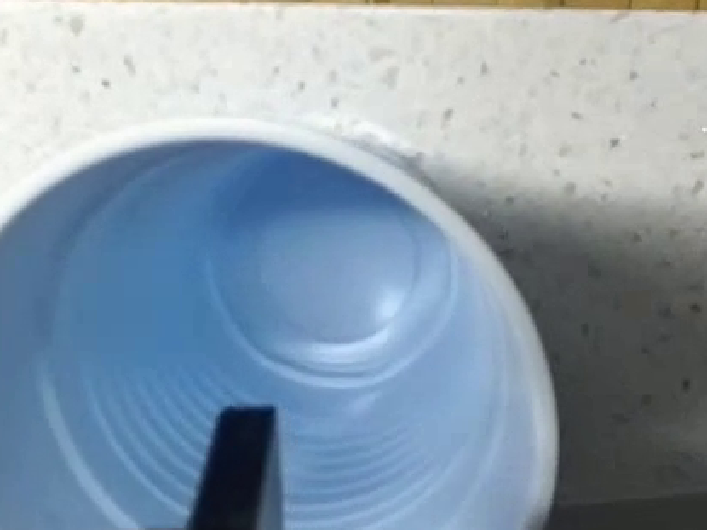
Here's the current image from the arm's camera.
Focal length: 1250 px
By my estimate, pixel (692, 423) is 278 mm from the camera.
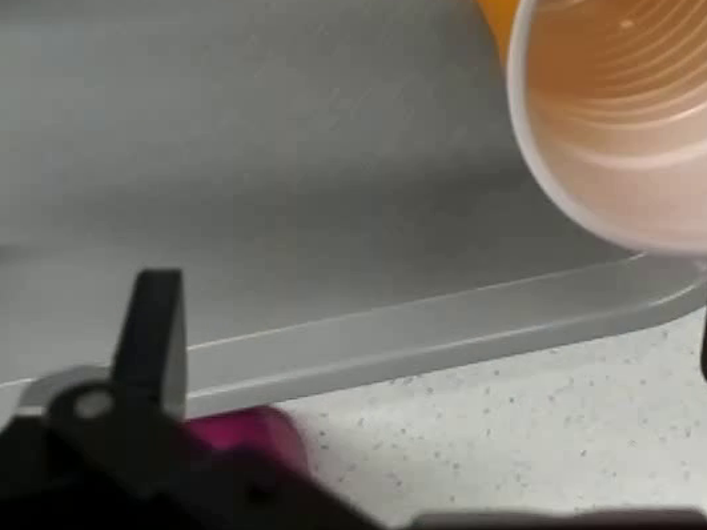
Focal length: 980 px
By my estimate, pixel (471, 386) is 366 mm from the camera.
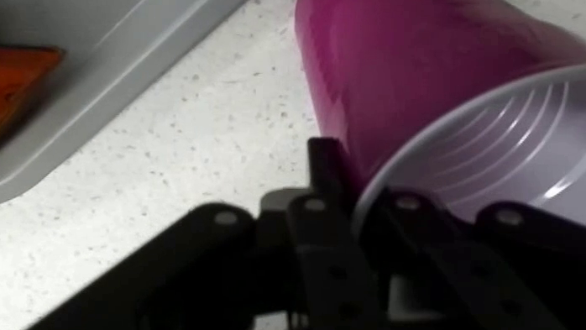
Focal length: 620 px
By my estimate, pixel (28, 131) is 227 mm from the camera.
